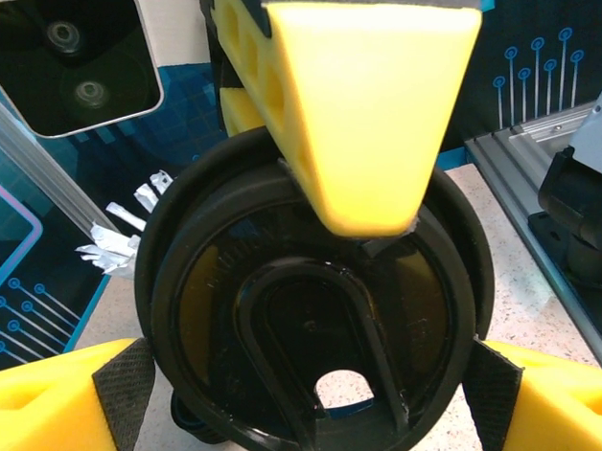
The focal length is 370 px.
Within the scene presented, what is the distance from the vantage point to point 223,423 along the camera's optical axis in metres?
0.094

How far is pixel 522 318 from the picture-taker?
0.389 meters

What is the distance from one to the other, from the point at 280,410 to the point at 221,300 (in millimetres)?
33

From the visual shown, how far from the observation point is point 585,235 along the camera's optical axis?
317mm

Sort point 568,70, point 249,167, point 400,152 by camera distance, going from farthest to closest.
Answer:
point 568,70 > point 249,167 > point 400,152

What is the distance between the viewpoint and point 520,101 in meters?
0.593

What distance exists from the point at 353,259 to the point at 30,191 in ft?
2.528

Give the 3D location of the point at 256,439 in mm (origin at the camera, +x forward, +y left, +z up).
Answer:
(96, 12, -56)

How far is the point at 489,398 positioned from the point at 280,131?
0.073 m

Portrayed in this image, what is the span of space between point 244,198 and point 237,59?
0.031 metres

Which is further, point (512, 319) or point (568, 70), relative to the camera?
point (568, 70)

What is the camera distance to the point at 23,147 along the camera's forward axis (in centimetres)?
64.7

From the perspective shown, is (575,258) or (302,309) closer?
(302,309)

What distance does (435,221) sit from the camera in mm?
78

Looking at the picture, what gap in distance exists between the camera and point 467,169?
0.590m

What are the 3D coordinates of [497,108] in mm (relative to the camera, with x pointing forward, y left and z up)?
(602, -320, 191)

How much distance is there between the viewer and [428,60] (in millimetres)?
57

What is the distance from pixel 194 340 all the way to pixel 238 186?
39 millimetres

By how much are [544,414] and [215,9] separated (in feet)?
0.347

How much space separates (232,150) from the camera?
0.081m

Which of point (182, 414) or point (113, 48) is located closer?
point (113, 48)

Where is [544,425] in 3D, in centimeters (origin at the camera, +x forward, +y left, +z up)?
(6.4, -4.2, -3.5)

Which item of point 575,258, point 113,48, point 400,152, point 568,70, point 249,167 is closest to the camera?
point 400,152
